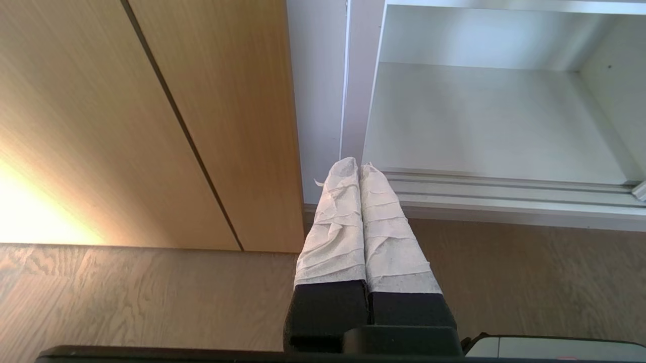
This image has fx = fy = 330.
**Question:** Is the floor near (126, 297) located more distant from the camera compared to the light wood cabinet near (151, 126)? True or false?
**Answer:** true

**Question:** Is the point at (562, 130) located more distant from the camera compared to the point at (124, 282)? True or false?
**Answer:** true

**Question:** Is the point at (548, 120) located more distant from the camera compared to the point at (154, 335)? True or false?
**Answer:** true

